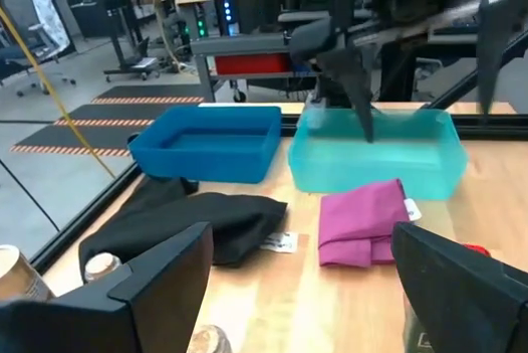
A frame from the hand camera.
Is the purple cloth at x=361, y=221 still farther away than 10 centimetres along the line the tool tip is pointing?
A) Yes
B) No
A)
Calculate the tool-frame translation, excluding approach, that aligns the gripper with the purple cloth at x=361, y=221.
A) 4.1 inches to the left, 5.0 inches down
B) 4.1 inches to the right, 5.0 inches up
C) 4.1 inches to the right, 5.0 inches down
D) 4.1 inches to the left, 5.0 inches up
C)
